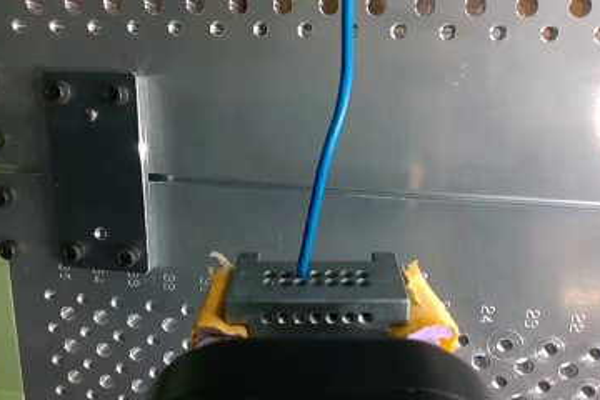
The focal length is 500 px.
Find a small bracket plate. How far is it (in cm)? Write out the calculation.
Location: (90, 97)
Opposite edges: (87, 73), (108, 268)
Apparent size = sqrt((108 - 87)^2 + (268 - 73)^2) = 196 px
Actual size ≈ 9.8 cm
Distance from the camera = focal length * actual size / apparent size = 500 * 9.8 / 196 = 25.0 cm
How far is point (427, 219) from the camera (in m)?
0.231
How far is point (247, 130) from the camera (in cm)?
23.5
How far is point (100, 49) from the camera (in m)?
0.237
